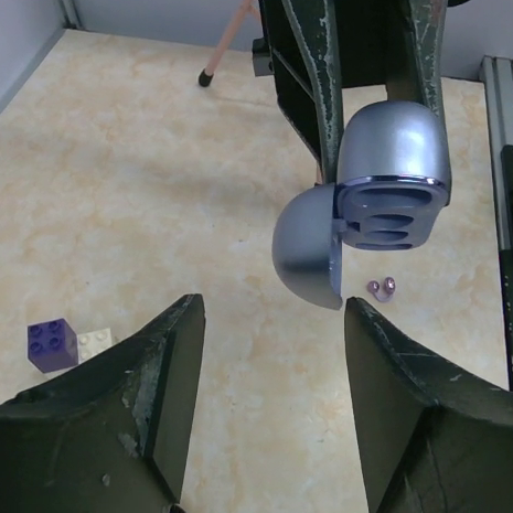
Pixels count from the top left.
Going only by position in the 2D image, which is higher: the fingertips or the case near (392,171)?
the case near (392,171)
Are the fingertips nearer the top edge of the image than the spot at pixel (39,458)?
yes
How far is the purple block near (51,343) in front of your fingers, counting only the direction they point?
12.0cm
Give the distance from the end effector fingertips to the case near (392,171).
6.1cm
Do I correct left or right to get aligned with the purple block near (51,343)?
left
